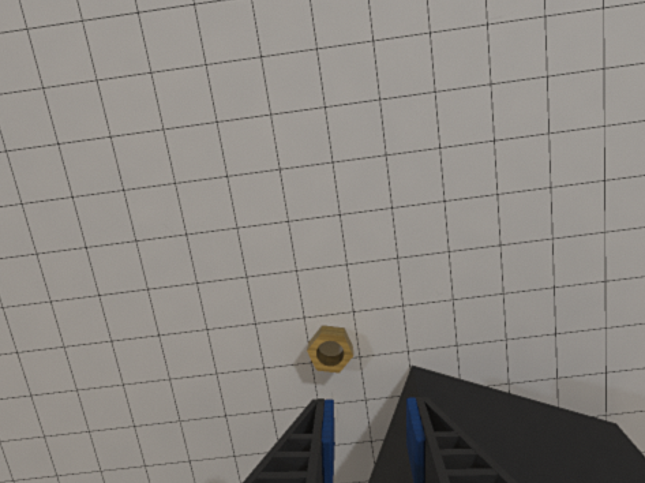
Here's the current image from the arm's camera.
<question>Quick one: gripper-relative move to the box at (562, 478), all three components? (in centimeters)</question>
<answer>Right by 5.0 centimetres, down by 2.2 centimetres and forward by 0.9 centimetres.</answer>
<question>How far must I translate sideways so my jaws align with the nut? (in centimeters)</question>
<answer>Left by 1.1 centimetres.</answer>
<question>How far forward must the end effector still travel before its fingertips draw even with the nut? (in centimeters)</question>
<answer>4.6 centimetres.</answer>
<question>What's the horizontal offset of point (273, 397) from the tool tip in this view? (in centimeters)</question>
<answer>Left by 3.0 centimetres.</answer>
<question>By how much should the gripper move forward to bring its tips level with point (390, 352)? (in centimeters)</question>
<answer>4.9 centimetres.</answer>
<question>Point (423, 120), relative to the gripper: left side or right side?</question>
<answer>Right.</answer>
<question>how far ahead along the gripper direction is point (273, 397)
(in centimeters)</question>
<answer>5.0 centimetres.</answer>
